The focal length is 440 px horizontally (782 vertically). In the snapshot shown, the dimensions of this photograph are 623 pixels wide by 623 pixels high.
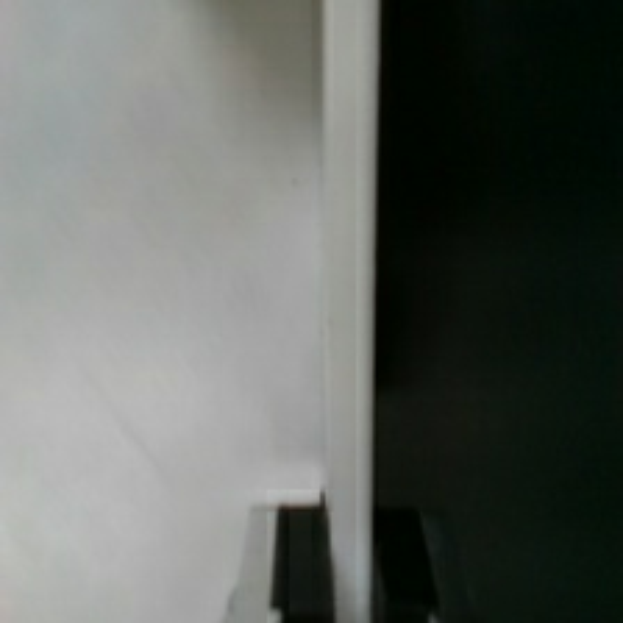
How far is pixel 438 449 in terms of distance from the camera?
0.12 metres

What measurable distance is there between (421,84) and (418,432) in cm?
4.9

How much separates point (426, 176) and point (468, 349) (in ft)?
0.09

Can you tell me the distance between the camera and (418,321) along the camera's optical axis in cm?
10.7

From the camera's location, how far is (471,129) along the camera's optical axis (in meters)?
0.10

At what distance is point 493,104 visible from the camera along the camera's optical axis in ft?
0.32

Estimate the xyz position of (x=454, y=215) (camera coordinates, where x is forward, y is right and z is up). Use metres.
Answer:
(0.102, 0.032, 0.012)

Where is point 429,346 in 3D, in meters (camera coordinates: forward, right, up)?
(0.108, 0.028, -0.006)

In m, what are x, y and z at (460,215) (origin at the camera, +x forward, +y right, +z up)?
(0.102, 0.033, 0.012)

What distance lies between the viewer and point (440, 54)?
0.09m

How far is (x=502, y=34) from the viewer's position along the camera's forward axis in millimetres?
93

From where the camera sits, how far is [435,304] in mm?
106

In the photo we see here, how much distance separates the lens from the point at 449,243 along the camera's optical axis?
103 millimetres

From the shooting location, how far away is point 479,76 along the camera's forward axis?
95 millimetres
